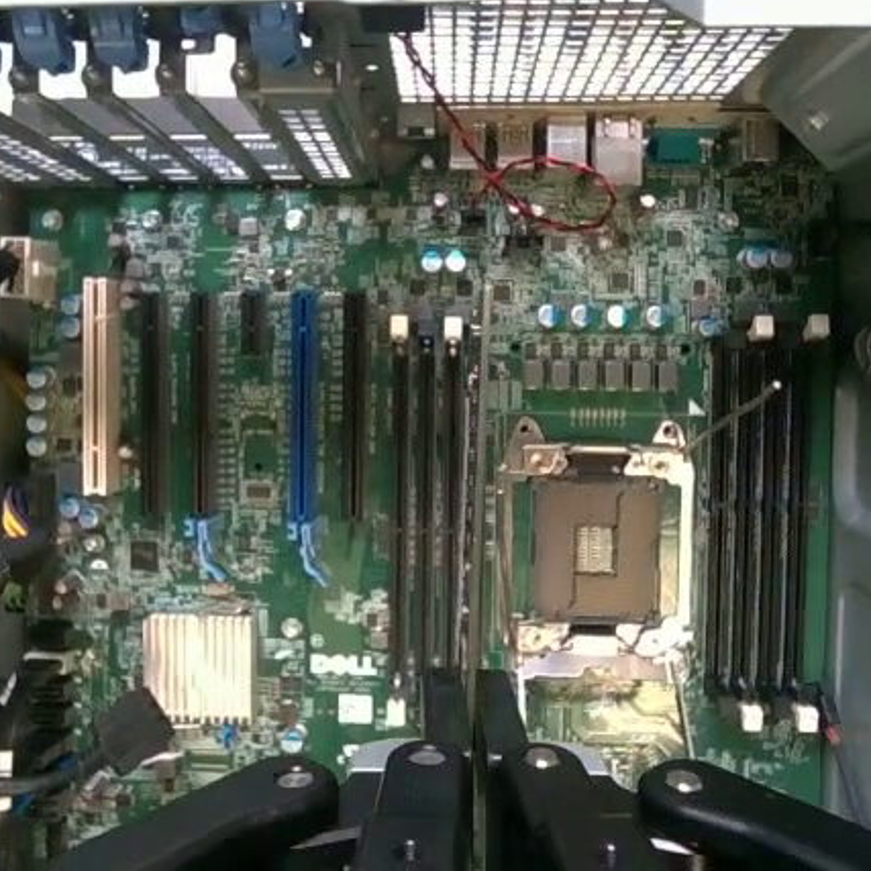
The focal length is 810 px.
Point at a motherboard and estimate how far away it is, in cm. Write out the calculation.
Location: (374, 437)
Edge pixels: (60, 503), (827, 460)
Size in the image = sqrt((827 - 60)^2 + (503 - 460)^2) = 768 px
Physical size: about 30.6 cm
Distance = focal length * physical size / size in the image = 810 * 30.6 / 768 = 32.3 cm
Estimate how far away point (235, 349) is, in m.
0.326
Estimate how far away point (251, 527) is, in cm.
32.8
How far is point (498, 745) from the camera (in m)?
0.108
